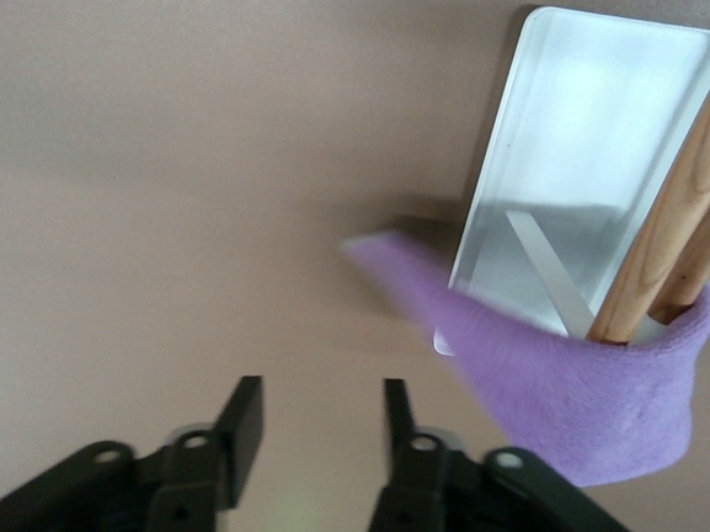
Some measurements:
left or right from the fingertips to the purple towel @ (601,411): right
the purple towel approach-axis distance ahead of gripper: 0.038 metres
